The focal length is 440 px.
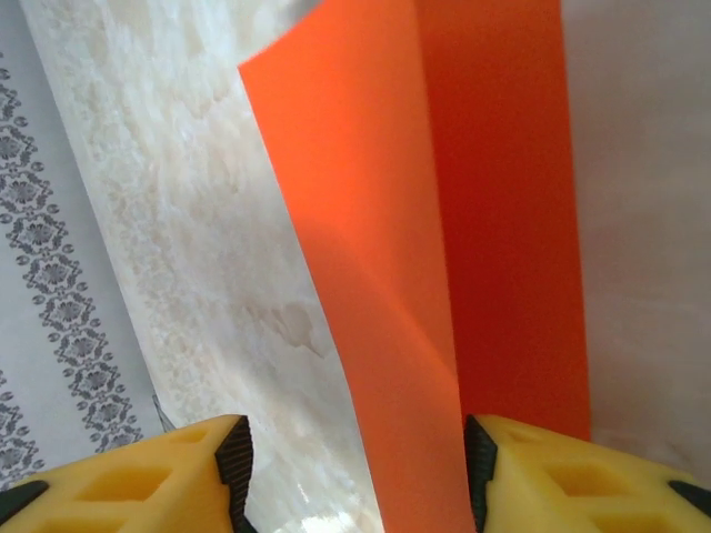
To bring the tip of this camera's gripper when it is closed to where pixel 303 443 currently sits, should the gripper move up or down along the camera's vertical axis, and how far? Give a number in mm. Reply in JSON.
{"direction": "down", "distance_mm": 69}

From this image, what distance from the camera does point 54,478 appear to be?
6.6 centimetres

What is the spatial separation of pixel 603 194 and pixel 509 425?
0.051 metres

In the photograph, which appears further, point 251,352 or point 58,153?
point 58,153

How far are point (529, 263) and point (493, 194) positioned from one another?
19 mm

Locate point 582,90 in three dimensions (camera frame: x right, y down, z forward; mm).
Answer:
(45, -36, 87)

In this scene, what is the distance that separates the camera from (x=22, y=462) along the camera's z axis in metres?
0.629

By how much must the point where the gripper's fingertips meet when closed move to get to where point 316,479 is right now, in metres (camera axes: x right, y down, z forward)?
(-0.025, 0.093, 0.176)

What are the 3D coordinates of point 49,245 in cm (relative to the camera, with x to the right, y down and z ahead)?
(-43.8, -3.6, 61.9)

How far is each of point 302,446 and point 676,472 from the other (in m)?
0.232

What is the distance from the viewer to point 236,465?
8.5cm

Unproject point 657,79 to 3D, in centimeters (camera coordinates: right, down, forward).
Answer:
(5.4, -3.4, 7.7)

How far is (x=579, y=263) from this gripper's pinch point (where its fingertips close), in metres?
0.062

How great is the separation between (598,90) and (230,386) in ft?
1.076

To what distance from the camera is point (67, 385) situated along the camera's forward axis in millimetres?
654

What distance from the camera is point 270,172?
19.2 centimetres

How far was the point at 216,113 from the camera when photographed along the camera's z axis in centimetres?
21.5

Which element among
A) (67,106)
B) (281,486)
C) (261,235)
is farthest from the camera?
(67,106)

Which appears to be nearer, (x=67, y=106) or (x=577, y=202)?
(x=577, y=202)

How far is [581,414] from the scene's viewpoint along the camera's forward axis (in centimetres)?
10.9

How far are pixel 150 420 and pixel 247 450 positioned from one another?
29.70 inches

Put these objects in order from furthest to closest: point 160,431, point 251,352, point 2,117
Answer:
point 160,431, point 2,117, point 251,352

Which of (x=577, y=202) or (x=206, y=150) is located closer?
(x=577, y=202)

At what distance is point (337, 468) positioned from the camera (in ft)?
0.783

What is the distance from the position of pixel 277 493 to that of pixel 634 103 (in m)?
0.355

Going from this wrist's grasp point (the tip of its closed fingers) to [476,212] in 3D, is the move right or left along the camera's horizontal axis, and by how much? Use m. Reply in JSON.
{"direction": "right", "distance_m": 0.028}

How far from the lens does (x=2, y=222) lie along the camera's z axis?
0.583m
